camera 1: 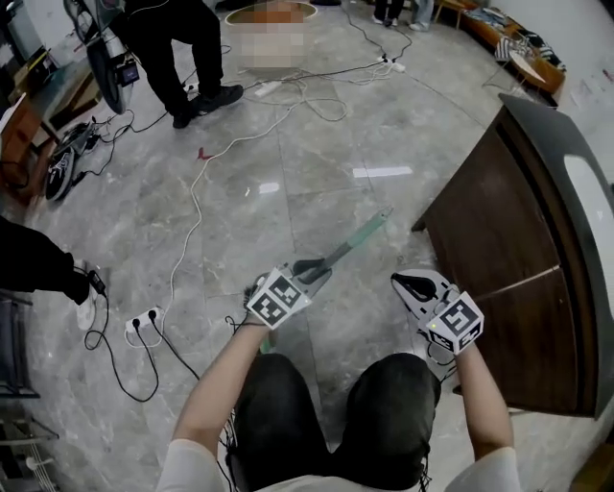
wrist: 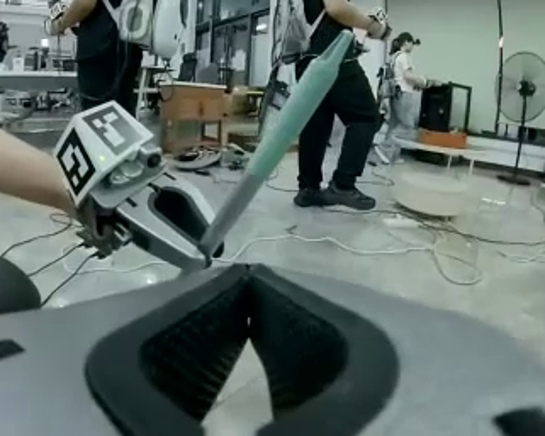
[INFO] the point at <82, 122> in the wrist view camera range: 0.2 m
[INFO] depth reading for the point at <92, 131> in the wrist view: 0.2 m
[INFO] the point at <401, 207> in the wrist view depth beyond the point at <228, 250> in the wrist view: 0.6 m
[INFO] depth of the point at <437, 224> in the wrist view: 1.5 m
